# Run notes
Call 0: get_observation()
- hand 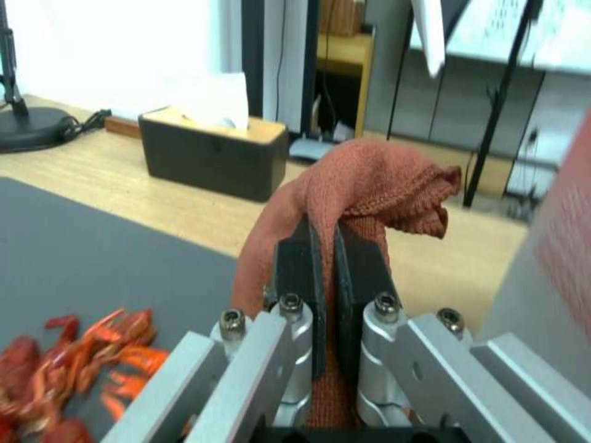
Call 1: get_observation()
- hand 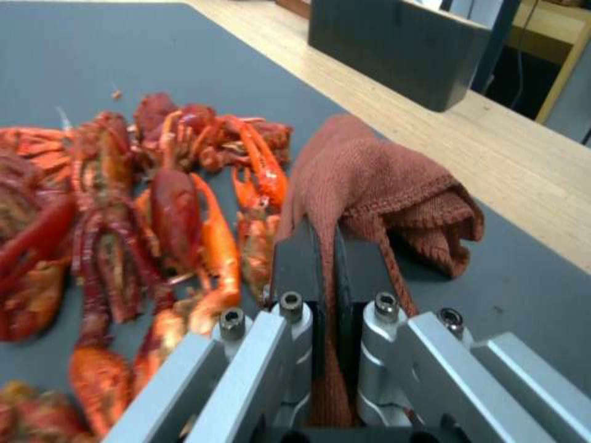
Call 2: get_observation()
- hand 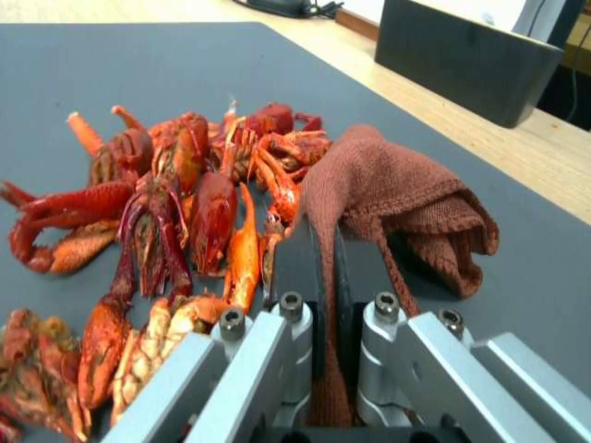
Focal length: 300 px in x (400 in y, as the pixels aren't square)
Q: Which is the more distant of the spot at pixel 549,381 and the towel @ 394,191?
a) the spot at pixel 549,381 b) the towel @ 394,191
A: b
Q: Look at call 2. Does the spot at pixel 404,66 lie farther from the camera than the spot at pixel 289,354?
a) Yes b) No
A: a
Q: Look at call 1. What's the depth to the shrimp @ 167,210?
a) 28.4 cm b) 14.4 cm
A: b
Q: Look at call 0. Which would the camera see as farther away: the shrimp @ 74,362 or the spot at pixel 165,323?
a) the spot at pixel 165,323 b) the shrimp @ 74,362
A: a
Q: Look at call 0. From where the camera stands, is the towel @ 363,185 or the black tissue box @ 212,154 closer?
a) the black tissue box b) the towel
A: b
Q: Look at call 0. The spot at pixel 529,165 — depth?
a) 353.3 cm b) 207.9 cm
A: b
